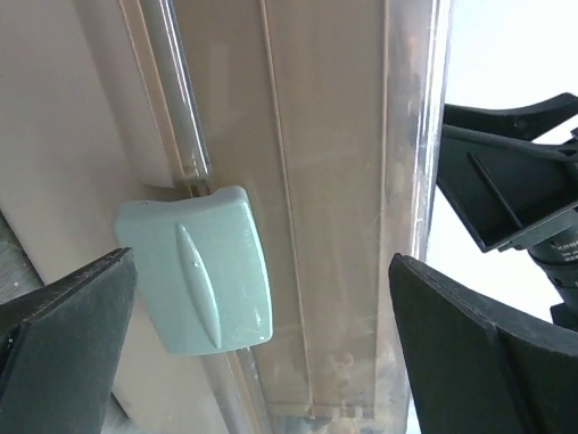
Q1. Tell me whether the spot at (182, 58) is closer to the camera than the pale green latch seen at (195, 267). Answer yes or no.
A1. Yes

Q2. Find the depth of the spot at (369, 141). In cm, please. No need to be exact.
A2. Roughly 17 cm from the viewpoint.

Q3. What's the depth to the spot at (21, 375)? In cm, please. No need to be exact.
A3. 8 cm or so.

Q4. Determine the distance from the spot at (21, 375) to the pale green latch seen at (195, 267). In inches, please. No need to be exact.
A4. Estimated: 4 in.

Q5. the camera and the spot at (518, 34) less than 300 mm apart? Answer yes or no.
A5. No

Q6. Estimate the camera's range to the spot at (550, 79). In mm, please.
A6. I'd estimate 648 mm.

